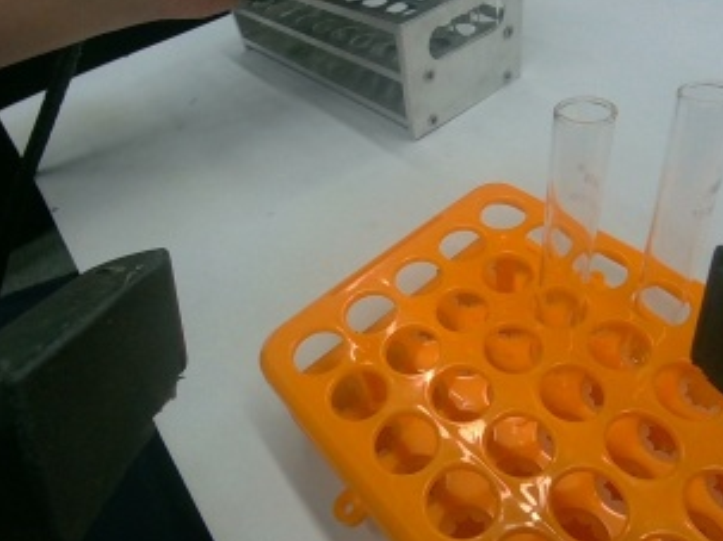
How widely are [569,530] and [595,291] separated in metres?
0.076

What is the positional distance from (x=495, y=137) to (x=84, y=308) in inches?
11.42

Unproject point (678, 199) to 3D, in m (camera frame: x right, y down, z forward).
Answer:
(0.084, -0.019, 0.131)

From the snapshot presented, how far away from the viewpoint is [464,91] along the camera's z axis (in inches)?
13.21

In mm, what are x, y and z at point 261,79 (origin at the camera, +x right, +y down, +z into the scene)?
(-82, -159, 437)

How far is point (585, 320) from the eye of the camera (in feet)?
0.527

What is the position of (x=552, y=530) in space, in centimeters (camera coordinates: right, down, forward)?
(4.6, 6.3, 12.2)

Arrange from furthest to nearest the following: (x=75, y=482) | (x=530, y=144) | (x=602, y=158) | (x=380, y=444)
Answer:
(x=530, y=144), (x=380, y=444), (x=602, y=158), (x=75, y=482)

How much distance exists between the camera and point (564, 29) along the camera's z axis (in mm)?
397

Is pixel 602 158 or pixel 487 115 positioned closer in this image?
pixel 602 158

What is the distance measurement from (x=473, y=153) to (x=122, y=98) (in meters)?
0.323

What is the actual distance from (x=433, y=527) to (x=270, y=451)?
9.6 cm

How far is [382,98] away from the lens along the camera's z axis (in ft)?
1.140

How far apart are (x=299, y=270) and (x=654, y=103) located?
0.241 m

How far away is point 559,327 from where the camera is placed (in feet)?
0.527

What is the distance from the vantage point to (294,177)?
1.090ft

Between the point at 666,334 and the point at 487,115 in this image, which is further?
the point at 487,115

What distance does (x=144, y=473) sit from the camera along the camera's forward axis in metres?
0.216

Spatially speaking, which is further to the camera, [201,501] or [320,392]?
[201,501]

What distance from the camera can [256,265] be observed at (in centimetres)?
28.3

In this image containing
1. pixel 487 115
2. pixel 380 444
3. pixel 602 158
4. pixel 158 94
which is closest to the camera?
pixel 602 158

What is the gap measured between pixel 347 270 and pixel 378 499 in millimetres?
144

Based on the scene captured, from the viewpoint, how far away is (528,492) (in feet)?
0.424
